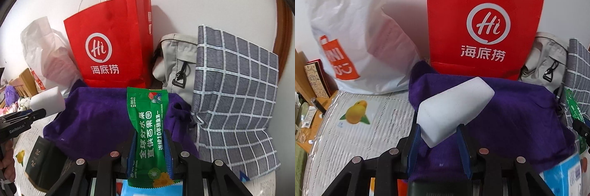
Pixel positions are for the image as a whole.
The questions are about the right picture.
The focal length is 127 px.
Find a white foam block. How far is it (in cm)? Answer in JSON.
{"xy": [454, 108], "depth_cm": 11.0}
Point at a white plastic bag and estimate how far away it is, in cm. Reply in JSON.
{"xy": [353, 34], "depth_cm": 13.6}
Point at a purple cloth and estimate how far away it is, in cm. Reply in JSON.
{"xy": [512, 116], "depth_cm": 24.2}
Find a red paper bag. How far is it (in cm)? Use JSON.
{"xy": [483, 22], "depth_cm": 19.0}
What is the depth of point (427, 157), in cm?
19.0
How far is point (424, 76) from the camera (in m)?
0.270
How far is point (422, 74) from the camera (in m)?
0.275
